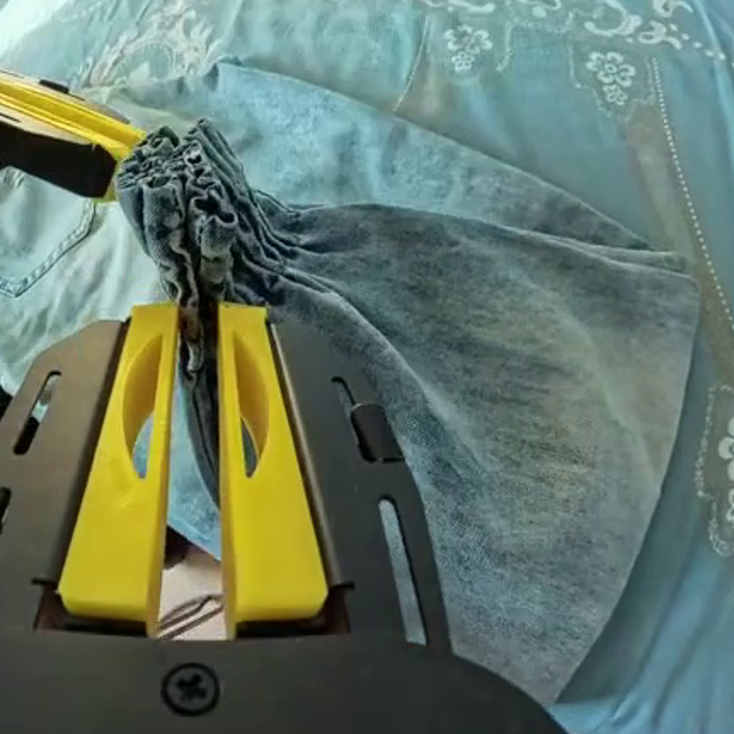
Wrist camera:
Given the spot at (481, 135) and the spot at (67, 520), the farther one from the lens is the spot at (481, 135).
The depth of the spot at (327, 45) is 417 millimeters.
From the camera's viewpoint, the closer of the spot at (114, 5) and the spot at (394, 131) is the spot at (394, 131).
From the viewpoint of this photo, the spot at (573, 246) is 307 millimeters away.
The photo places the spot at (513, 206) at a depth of 325 millimeters.
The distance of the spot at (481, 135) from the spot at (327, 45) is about 193 millimeters.
